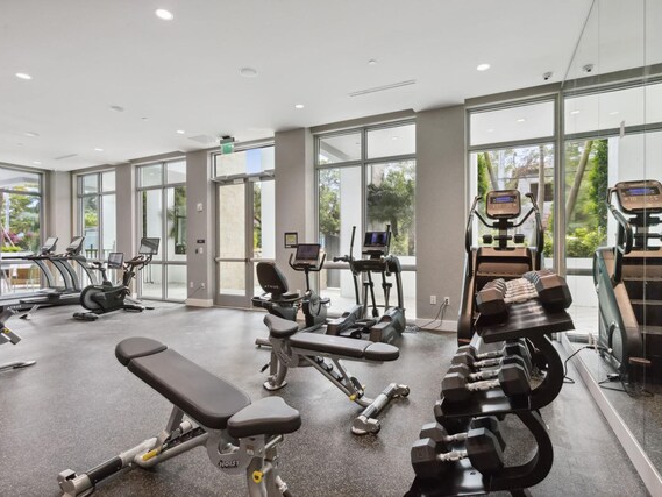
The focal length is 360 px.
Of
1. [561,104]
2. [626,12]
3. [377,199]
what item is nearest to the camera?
[626,12]

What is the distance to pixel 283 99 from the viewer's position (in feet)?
16.8

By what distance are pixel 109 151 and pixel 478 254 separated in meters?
7.85

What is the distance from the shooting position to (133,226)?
28.6 ft

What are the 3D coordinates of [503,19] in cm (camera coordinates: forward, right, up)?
(333, 160, 212)

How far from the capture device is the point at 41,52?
3.78 m

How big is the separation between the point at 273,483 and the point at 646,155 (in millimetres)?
3113

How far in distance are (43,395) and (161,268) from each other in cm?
574

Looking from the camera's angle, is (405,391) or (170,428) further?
(405,391)

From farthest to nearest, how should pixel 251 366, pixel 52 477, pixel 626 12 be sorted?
pixel 251 366 > pixel 626 12 > pixel 52 477

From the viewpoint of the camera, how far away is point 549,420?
2.60 metres

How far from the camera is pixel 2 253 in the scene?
338 inches

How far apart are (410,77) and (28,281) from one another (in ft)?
34.1

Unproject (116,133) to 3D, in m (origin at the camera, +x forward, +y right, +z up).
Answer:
(6.56, -3.94, 2.12)

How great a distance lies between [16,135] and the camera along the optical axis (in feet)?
21.7

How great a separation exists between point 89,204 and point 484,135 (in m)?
10.0

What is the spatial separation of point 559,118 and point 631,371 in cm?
351

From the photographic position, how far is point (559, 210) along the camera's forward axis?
15.8 ft

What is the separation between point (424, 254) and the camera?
18.0 ft

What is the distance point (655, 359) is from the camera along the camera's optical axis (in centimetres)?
276

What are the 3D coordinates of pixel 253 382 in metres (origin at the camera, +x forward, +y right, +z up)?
(3.31, -0.72, -1.24)

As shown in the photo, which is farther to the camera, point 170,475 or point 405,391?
point 405,391

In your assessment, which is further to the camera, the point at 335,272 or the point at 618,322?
the point at 335,272
